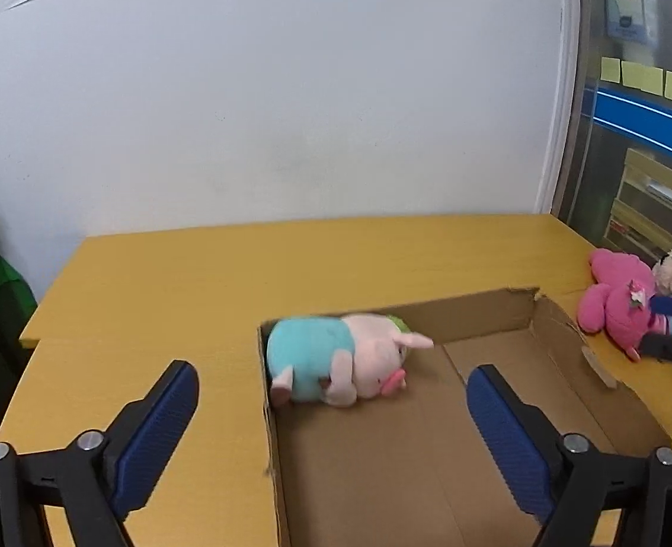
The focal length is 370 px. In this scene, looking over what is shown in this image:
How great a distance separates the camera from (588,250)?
819 mm

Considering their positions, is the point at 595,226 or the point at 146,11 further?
the point at 595,226

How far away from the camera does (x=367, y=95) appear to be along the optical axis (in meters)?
0.76

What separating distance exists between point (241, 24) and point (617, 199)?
1.09 metres

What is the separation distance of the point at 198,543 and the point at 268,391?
19.0 cm

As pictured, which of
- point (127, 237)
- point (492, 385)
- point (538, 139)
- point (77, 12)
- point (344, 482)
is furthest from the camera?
point (538, 139)

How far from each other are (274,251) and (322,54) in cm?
44.2

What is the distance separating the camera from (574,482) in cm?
5.6

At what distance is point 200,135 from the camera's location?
2.386 feet

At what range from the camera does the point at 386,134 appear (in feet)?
2.68

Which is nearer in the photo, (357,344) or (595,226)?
(357,344)

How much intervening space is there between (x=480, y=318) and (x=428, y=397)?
16.0 cm

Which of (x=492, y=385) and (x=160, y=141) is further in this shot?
(x=160, y=141)

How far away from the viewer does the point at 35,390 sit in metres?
0.38

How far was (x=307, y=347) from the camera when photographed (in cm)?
38.6

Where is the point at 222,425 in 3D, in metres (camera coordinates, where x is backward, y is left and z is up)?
(-0.398, 0.136, -0.184)

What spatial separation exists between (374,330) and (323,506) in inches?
8.13

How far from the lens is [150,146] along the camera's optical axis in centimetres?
71.0

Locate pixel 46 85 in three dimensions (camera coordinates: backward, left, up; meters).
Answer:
(-0.555, 0.669, 0.426)

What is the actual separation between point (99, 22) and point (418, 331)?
886mm

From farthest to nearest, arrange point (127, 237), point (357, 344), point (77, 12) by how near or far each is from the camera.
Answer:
1. point (127, 237)
2. point (77, 12)
3. point (357, 344)

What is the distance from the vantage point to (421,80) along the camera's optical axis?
758 millimetres

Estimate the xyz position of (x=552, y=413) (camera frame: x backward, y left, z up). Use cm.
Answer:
(-40.8, -29.5, -19.4)
